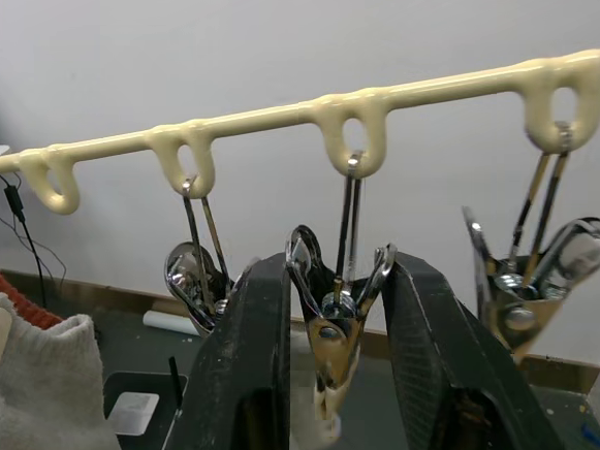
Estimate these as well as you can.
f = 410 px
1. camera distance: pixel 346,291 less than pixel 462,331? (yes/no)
no
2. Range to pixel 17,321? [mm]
Along the camera's viewing axis, pixel 17,321 is 164 millimetres out.
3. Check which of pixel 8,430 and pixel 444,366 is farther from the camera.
Of pixel 8,430 and pixel 444,366, the one sitting further away is pixel 8,430.
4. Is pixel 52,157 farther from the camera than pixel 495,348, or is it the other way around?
Of the two, pixel 52,157 and pixel 495,348, the farther is pixel 52,157.
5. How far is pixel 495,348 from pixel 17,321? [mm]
Measured point to point, pixel 495,348 and pixel 17,321 are 178 millimetres apart.
